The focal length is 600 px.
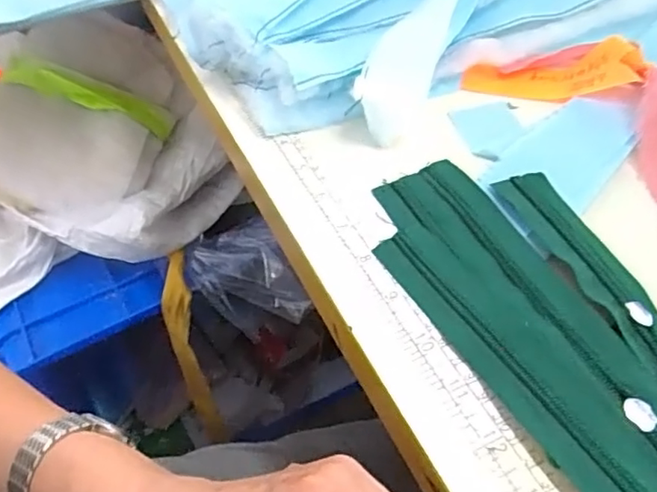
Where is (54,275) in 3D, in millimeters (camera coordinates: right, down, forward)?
(-299, 32, 636)

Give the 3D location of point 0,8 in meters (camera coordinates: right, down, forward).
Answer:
(-0.270, -0.195, 0.467)

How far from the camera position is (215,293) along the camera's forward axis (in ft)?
2.055

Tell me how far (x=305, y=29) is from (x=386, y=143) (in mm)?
103

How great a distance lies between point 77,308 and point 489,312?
0.462 m

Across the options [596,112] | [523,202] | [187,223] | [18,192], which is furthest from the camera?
[187,223]

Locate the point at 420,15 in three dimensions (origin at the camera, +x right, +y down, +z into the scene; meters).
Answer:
(0.063, -0.158, 0.407)

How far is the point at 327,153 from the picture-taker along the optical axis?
0.364 metres

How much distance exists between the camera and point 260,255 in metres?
0.630

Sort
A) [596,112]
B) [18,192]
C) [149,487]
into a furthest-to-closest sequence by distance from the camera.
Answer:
[18,192] > [596,112] > [149,487]

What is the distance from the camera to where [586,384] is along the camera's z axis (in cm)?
25.5

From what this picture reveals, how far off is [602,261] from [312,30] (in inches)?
9.11

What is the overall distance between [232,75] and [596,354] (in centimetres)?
28.0

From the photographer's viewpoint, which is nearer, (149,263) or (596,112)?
(596,112)

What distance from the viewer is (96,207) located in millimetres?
590

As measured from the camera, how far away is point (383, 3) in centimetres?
42.6

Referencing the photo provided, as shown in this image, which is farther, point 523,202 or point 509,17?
point 509,17

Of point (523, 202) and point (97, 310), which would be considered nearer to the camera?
point (523, 202)

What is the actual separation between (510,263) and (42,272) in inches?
20.16

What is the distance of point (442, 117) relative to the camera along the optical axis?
377mm

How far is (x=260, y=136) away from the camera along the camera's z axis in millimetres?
372

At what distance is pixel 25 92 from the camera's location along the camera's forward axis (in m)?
0.591

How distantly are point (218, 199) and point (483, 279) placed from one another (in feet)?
1.293
